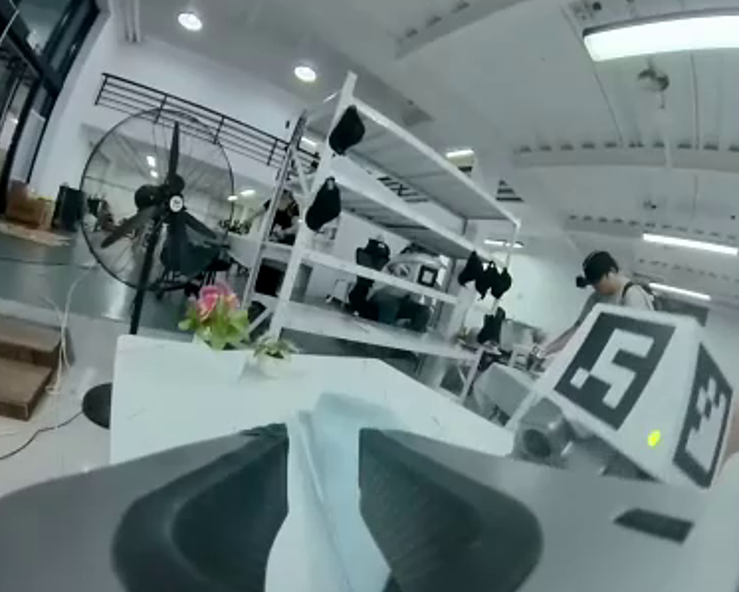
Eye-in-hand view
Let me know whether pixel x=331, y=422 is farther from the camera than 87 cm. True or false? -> False
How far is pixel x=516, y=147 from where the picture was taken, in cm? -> 311.4 cm
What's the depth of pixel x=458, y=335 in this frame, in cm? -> 303.7 cm
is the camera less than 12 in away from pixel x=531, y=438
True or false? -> True
